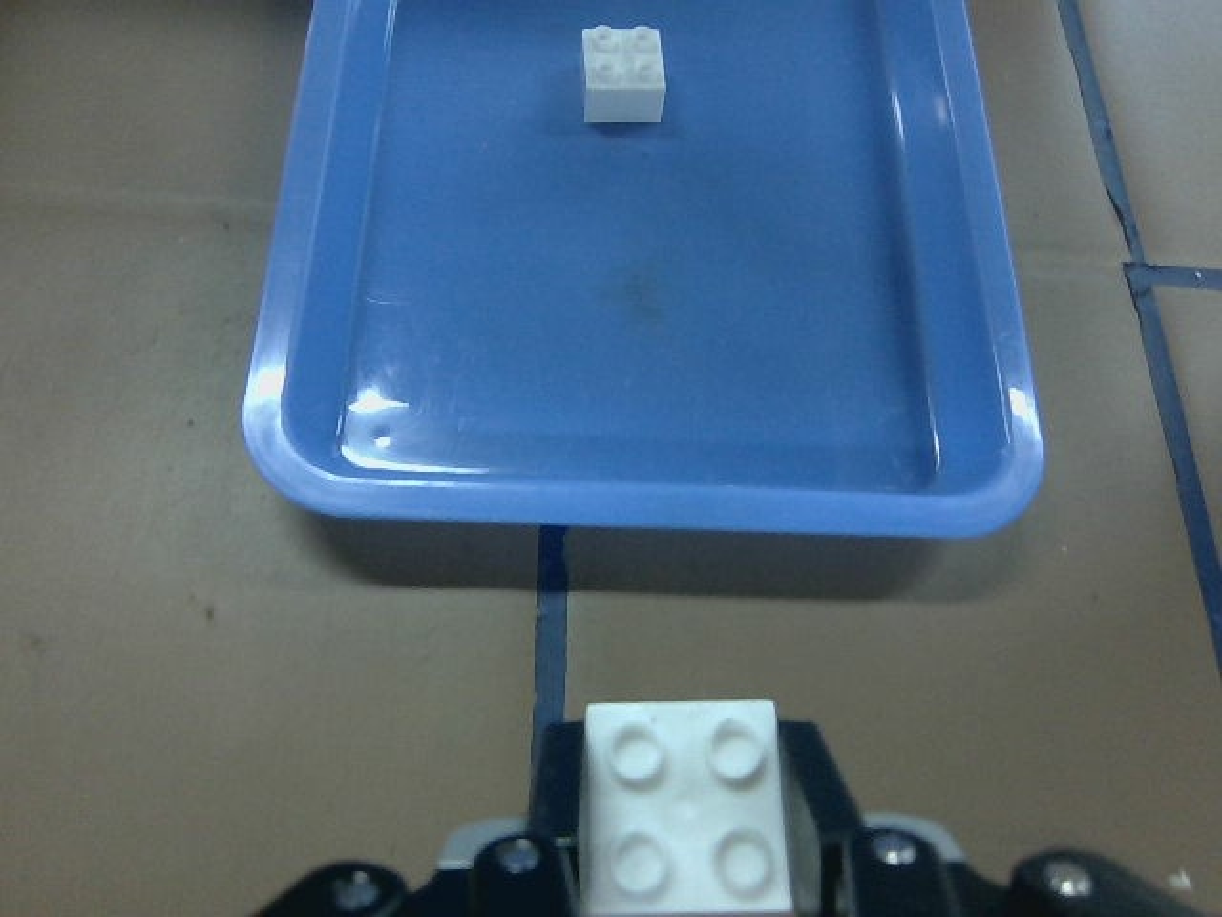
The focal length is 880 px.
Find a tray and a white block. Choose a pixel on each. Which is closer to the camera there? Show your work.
Tray: at (736, 314), depth ≈ 34.3 cm
White block: at (680, 782), depth ≈ 14.4 cm
Compare the depths: 14.4 < 34.3
Closer: white block
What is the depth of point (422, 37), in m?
0.382
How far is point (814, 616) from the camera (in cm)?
30.2
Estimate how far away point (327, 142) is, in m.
0.324
